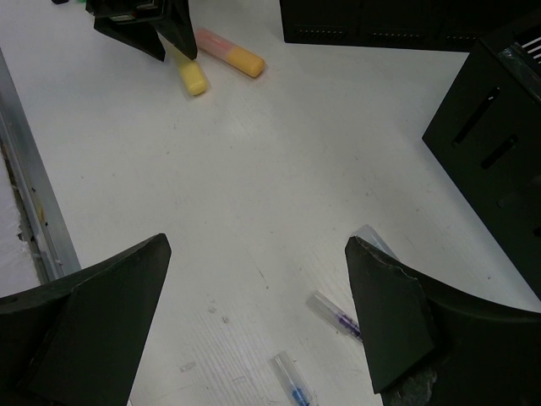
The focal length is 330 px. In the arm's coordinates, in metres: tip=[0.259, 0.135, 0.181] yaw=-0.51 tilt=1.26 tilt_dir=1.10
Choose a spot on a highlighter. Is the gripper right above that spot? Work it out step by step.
Highlighter: at (250, 63)
Going straight down, the gripper lands at: (283, 290)
Gap right in the image ≈ -0.034 m
Gap up in the image ≈ 0.246 m
Image right, in the arm's axes = (cos(yaw), sin(yaw)) = (cos(-0.51), sin(-0.51)) = (0.873, -0.488)
Image up, in the arm's axes = (-sin(yaw), cos(yaw)) = (0.488, 0.873)
Move = gap right · image right + gap up · image up = -0.034 · (0.873, -0.488) + 0.246 · (0.488, 0.873) = (0.090, 0.231) m
New position = tip + move = (0.259, 0.135) + (0.090, 0.231) = (0.349, 0.366) m
Length of the move = √(0.090² + 0.231²) = 0.248 m
Lined up (within 0.02 m)? 0.248 ≥ 0.02, so no
